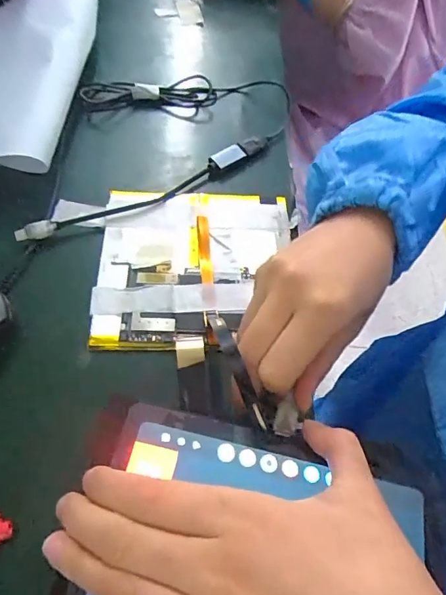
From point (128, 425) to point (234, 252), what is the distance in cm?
13.6

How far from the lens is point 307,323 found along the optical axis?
202 mm

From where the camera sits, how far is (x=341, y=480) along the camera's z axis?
18.1 cm

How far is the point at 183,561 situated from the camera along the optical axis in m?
0.157

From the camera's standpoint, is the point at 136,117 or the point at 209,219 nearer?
the point at 209,219

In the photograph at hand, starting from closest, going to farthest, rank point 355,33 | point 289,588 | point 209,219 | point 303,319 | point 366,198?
point 289,588 → point 303,319 → point 366,198 → point 209,219 → point 355,33

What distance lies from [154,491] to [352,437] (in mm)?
89

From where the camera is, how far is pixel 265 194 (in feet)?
1.084

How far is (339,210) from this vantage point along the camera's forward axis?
0.253 meters

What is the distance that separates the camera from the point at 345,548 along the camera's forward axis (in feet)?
0.514

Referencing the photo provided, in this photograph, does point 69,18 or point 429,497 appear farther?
point 69,18

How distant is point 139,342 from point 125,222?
0.303 ft

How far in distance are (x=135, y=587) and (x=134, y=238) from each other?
20.4 centimetres

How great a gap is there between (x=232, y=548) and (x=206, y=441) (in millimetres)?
58

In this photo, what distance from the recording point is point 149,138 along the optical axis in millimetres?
366

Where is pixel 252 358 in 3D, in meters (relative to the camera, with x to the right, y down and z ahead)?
(0.014, 0.029, 0.209)

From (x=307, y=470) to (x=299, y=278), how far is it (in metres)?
0.089

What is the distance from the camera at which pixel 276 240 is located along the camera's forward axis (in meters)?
0.308

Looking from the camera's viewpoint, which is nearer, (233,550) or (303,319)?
(233,550)

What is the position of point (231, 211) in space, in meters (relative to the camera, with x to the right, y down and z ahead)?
(0.006, -0.062, 0.317)

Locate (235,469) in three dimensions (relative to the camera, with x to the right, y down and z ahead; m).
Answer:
(0.006, 0.079, 0.204)

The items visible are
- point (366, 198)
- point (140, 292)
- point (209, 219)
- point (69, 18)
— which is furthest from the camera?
point (69, 18)

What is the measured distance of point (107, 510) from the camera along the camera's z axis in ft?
0.567
